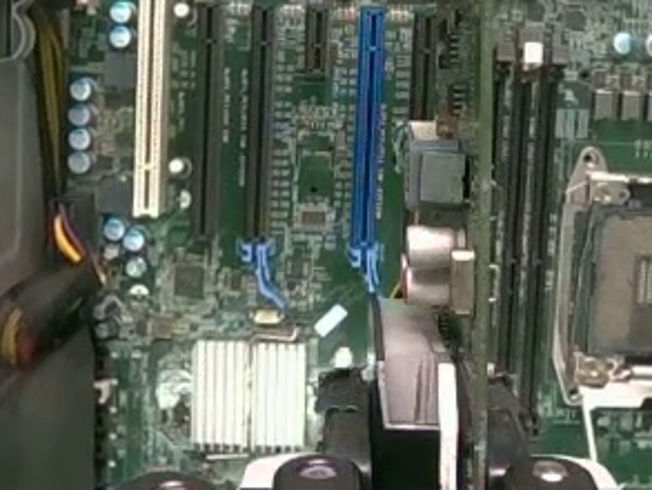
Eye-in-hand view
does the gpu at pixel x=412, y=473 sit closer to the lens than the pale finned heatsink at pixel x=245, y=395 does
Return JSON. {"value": true}
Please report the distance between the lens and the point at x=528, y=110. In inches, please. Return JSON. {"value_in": 13.0}
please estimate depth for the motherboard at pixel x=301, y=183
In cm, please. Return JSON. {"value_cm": 33.9}
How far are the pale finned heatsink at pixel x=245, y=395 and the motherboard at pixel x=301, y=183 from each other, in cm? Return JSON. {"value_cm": 8.6}
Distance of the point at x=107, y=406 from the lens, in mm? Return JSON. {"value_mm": 356}
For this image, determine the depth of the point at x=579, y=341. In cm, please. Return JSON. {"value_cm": 34.8}
